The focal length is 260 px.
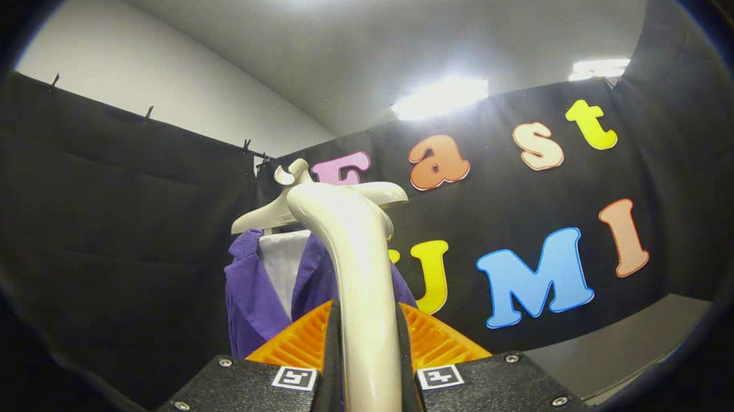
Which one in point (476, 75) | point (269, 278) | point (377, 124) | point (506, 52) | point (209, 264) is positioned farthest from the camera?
point (377, 124)

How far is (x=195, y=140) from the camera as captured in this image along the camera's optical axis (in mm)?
1026

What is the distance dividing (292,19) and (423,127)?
1715 millimetres

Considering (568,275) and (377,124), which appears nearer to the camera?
(568,275)

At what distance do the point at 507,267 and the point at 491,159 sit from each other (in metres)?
0.438

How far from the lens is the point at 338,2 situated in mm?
1440

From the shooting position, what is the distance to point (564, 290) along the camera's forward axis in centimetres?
58.5

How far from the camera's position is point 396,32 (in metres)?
1.836

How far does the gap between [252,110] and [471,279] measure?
90.80 inches

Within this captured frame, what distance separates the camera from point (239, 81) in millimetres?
1994

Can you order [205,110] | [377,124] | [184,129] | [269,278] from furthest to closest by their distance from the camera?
1. [377,124]
2. [205,110]
3. [184,129]
4. [269,278]

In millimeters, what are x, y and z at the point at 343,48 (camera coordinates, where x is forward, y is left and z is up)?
(2000, 223, 1682)

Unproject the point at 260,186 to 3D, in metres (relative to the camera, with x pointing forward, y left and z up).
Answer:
(1.236, 0.537, 0.109)

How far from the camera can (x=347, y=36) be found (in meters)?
1.855

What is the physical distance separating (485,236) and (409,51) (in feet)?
7.434

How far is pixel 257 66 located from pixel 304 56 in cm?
50.1

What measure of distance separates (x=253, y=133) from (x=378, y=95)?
1570mm

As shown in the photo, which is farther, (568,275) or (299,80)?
(299,80)

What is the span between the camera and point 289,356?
83mm

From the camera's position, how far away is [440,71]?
2.403 meters

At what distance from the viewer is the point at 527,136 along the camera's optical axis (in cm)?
80.6

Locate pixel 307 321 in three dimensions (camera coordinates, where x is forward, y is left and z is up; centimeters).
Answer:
(11.6, 2.9, -6.7)

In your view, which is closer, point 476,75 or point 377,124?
point 476,75
